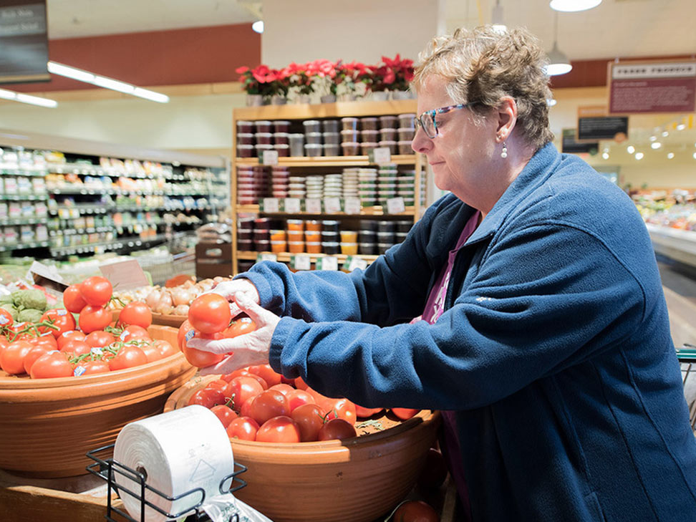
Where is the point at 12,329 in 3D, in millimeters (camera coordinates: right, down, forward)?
(-1003, 205, 1715)

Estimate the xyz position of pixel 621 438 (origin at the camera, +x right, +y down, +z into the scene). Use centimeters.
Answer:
(52, 34, 111)

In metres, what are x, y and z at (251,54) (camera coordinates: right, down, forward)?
(-1.78, -3.80, 10.64)

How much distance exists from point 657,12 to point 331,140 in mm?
7563

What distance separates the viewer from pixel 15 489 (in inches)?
52.1

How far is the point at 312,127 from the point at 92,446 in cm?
357

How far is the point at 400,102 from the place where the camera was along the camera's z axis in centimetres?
439

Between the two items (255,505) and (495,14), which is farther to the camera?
(495,14)

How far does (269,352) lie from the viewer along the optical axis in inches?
46.3

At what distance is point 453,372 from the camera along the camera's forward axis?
3.39 feet

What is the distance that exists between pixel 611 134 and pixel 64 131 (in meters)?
12.8

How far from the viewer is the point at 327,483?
1.15 meters

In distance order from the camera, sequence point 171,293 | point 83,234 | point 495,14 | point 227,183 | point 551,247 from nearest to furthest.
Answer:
1. point 551,247
2. point 171,293
3. point 495,14
4. point 83,234
5. point 227,183

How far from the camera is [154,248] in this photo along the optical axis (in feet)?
34.4

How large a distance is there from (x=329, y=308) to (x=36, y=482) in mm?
856

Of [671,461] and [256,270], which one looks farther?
[256,270]

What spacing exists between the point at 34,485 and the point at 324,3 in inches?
202

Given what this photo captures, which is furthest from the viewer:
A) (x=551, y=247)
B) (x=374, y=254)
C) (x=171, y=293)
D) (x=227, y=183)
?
(x=227, y=183)

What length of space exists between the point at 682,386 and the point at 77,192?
893 cm

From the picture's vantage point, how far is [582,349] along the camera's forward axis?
1068 mm

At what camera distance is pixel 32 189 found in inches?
310

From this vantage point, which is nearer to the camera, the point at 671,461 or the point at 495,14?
the point at 671,461

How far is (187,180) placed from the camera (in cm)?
1191
